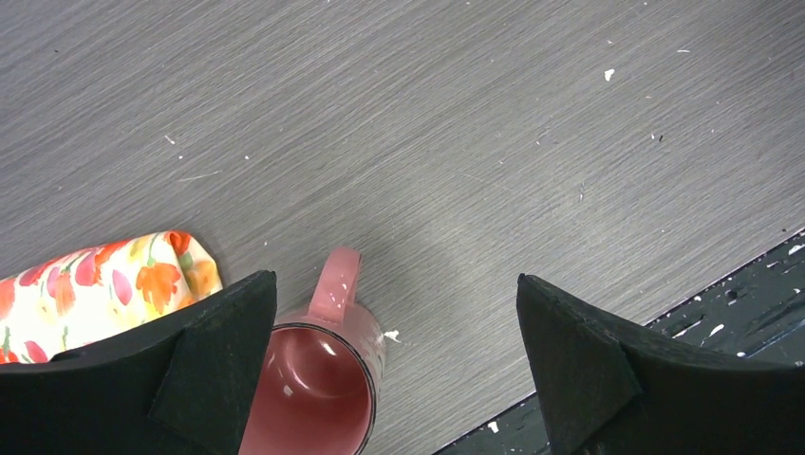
Looking at the image, how far left or right of the fingertips is the floral cloth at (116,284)?
[a] left 0.201 m
[b] right 0.201 m
Answer:
[a]
Gripper needs to go left or right to reach the pink cup?
[a] left
[b] right
Answer:
[a]
What distance along the pointing axis separates the jaws from the floral cloth?
[a] 0.074 m
[b] 0.034 m
Answer:
[a]
How far ahead of the fingertips, along the gripper's axis, is the pink cup?
[a] 0.025 m
[b] 0.015 m
Answer:
[b]
